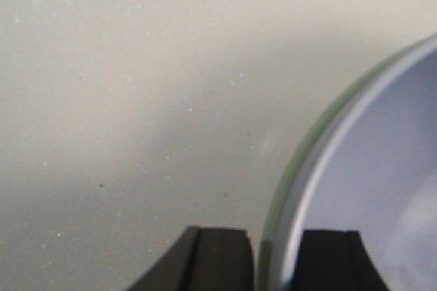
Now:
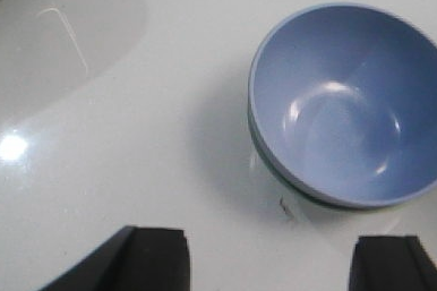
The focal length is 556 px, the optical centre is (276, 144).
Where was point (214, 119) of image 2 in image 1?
[164, 191]
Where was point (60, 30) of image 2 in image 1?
out of view
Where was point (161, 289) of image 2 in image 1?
on the gripper
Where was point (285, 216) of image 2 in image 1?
out of view
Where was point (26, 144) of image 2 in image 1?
out of view
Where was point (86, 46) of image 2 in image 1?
out of view
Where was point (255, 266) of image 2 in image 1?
out of view
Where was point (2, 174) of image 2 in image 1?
out of view
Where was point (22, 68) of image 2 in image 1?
out of view
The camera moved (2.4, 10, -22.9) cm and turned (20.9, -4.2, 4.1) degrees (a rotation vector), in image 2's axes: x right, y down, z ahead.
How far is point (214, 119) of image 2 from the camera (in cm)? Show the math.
In image 1: (164, 191)
Lens distortion: small
With the camera's turn undone = (164, 191) rotated by (-20.9, 4.2, -4.1) degrees = (208, 417)
Shift in y = 417 - 119 = 298 px
Pixels from centre = 417 - 144 = 273 px
Depth = (focal length × move down - pixels from centre × move ahead) / shift = (556 × 10 - 273 × (-22.9)) / 298 = (5560 - (-6251.7)) / 298 = 11811.7 / 298 = 39.6 cm
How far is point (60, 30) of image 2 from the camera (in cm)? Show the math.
In image 1: out of view, so can't triangulate
Depth ≈ 41.9 cm
